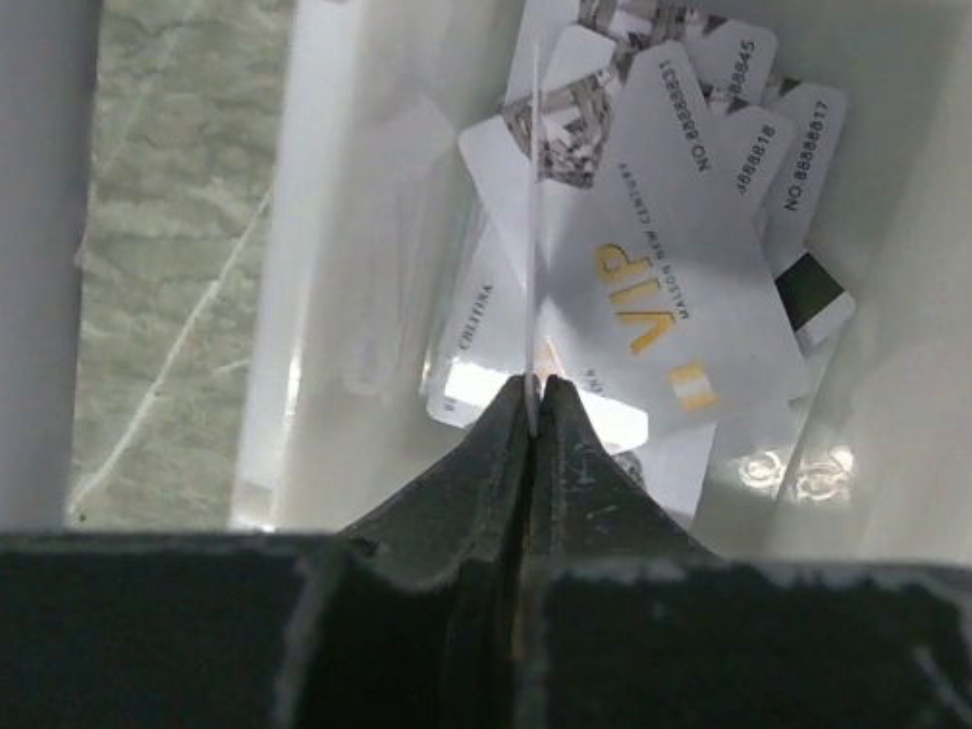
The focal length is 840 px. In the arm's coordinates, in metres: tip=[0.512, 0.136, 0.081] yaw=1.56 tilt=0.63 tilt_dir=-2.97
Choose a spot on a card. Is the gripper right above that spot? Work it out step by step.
Card: pixel (731, 47)
Spot straight below the gripper: (579, 315)
Gap right in the picture ≈ 0.031 m
Gap up in the picture ≈ 0.060 m
Picture right, in the arm's axes = (cos(yaw), sin(yaw)) = (cos(1.56), sin(1.56)) = (0.011, 1.000)
Picture up, in the arm's axes = (-sin(yaw), cos(yaw)) = (-1.000, 0.011)
Move = gap right × picture right + gap up × picture up = 0.031 × (0.011, 1.000) + 0.060 × (-1.000, 0.011) = (-0.060, 0.032) m
Goal = tip + move = (0.512, 0.136) + (-0.060, 0.032) = (0.452, 0.168) m
Length of the move = √((-0.060)² + 0.032²) = 0.068 m
Lined up (within 0.02 m)? 0.068 ≥ 0.02, so no
